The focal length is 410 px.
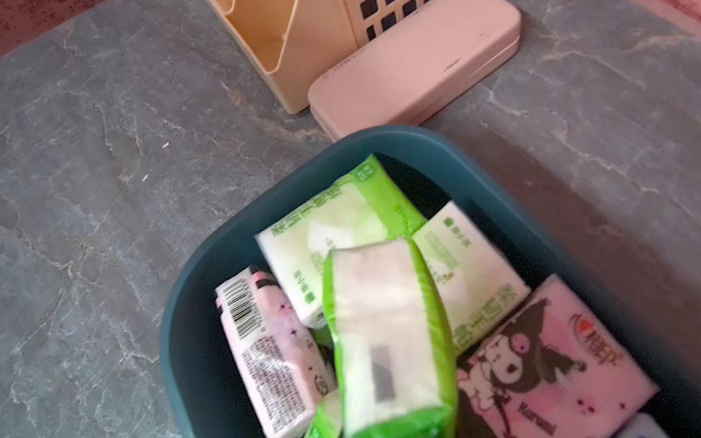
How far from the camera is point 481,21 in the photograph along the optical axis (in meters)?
0.279

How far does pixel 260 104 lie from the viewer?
341mm

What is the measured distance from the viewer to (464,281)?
0.579 feet

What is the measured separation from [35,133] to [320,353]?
34.3 centimetres

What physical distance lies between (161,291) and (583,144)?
29.3cm

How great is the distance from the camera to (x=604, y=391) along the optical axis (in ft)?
0.483

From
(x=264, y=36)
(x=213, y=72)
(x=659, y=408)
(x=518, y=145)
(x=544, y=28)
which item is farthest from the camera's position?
(x=213, y=72)

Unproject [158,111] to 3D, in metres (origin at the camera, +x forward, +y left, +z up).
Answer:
(0.366, 0.159, 0.087)

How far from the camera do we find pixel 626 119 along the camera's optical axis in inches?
9.80

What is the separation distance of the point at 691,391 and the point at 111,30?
52.7 centimetres

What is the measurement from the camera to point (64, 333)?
29.5 centimetres

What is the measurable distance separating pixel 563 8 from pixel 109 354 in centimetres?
40.0

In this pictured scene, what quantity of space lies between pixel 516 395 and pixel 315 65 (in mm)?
237

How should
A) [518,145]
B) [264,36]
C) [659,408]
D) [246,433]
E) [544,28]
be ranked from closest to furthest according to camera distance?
1. [659,408]
2. [246,433]
3. [518,145]
4. [544,28]
5. [264,36]

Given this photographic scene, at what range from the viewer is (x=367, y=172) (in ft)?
0.701

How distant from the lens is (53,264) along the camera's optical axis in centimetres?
32.3

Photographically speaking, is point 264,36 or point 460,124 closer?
point 460,124

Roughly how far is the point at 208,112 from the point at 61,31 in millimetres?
231

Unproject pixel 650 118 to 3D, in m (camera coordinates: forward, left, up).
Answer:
(0.245, -0.204, 0.064)

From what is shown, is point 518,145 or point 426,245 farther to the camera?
point 518,145

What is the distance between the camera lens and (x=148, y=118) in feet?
1.197

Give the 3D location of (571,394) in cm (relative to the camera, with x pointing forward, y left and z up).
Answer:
(15.0, -8.5, -6.2)

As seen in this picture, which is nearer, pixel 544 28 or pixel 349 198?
pixel 349 198
